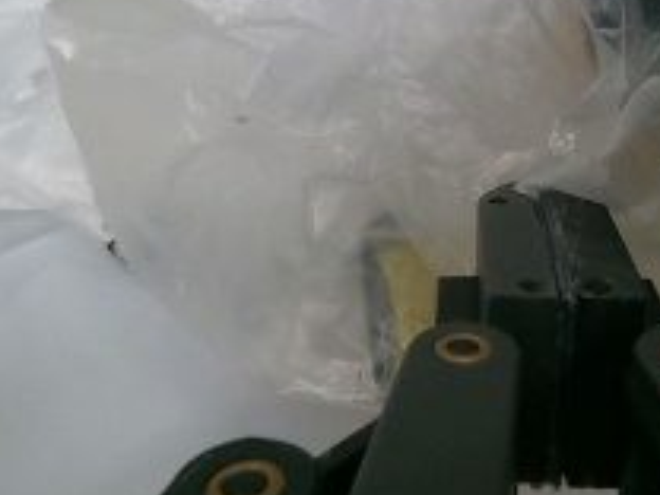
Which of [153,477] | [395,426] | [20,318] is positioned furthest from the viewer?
[20,318]

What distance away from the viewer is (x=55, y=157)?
0.177 m

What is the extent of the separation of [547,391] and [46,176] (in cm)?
13.4

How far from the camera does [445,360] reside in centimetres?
7.4

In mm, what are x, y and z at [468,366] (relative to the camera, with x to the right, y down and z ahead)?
(15, 13, 72)

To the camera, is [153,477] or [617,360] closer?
[617,360]

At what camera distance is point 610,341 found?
0.079 meters

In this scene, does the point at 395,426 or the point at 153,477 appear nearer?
the point at 395,426

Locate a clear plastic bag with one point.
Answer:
(271, 122)

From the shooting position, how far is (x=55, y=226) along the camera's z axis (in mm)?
170

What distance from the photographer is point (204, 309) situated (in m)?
0.140

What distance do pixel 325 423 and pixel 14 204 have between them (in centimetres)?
9.9

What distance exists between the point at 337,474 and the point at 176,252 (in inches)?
3.54

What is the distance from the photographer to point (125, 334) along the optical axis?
0.495ft

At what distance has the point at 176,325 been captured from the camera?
139mm

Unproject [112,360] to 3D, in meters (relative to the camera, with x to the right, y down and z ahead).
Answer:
(-0.042, 0.022, 0.148)

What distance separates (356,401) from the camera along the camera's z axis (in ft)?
0.394

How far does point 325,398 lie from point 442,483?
0.217ft
